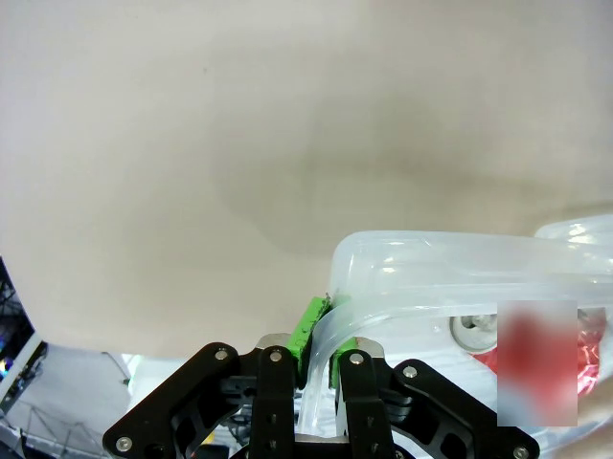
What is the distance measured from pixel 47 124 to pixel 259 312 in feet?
1.028

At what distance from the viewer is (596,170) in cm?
31.2

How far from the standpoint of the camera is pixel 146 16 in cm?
24.2

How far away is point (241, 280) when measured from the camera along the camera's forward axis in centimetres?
36.2

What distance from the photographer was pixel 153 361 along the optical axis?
1.731ft

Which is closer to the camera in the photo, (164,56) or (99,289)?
(164,56)

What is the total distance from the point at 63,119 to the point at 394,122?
324 mm

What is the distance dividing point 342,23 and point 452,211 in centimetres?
21.0

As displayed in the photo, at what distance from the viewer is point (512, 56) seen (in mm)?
261

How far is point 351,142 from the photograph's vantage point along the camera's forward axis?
30.1cm

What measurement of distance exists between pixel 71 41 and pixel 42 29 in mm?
48

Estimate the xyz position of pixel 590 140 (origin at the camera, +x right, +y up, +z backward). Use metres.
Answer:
(0.330, 0.110, -0.295)

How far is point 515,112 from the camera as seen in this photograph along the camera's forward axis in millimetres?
286

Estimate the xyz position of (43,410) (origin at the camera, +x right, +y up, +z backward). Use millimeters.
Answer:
(-2030, -1362, -1868)

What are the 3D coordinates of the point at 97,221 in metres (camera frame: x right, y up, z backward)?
(-0.225, 0.014, -0.327)

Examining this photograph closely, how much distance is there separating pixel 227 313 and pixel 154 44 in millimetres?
291

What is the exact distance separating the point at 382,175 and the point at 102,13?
1.020 ft

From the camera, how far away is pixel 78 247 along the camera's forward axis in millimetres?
341

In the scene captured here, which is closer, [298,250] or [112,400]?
[298,250]

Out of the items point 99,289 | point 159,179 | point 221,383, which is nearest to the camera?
point 221,383

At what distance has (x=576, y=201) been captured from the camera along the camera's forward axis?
329mm

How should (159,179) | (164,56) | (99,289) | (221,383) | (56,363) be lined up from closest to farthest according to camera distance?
(221,383) → (164,56) → (159,179) → (99,289) → (56,363)

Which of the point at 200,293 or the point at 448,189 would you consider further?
the point at 200,293
